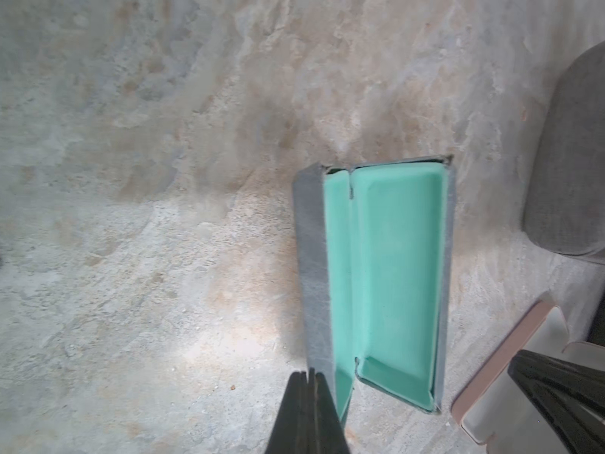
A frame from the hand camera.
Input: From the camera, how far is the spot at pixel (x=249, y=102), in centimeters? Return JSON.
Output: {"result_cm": 15.5}
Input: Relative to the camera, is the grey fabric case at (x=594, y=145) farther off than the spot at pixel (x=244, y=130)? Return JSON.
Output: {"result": true}
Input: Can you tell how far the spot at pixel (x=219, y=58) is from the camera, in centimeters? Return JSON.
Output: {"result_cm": 14.7}
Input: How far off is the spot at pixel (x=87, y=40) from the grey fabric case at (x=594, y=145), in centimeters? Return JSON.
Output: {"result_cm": 32.9}
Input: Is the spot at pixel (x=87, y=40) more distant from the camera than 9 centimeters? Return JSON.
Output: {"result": true}
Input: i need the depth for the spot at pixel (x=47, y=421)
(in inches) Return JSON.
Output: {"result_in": 6.1}
